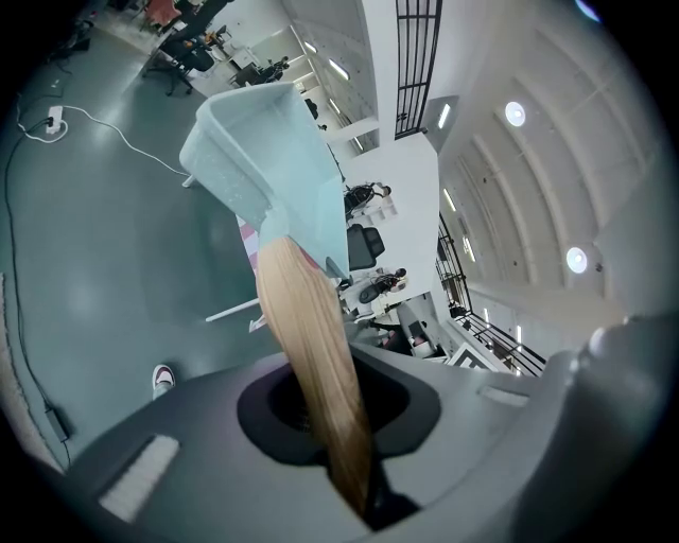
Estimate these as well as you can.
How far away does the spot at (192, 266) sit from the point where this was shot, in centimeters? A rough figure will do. About 88 cm
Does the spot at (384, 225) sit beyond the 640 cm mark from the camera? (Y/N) N
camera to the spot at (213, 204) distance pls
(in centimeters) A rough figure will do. About 115 cm
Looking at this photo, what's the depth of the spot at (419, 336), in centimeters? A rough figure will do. About 24 cm
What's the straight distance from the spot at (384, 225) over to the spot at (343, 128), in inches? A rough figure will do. About 101 in
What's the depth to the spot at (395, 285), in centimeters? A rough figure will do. About 300 cm
